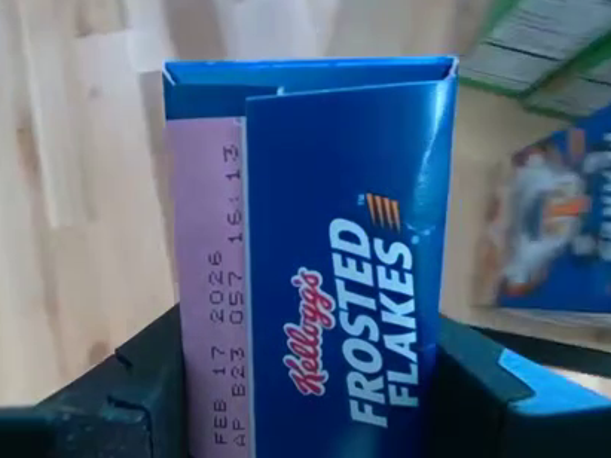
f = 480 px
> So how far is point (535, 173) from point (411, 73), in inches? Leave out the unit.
6.6
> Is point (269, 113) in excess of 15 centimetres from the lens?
no
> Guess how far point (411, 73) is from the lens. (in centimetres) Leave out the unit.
6.4
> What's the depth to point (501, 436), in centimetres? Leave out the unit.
6.5
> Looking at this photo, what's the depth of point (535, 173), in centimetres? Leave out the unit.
21.1
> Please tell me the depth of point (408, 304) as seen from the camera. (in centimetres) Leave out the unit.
6.6
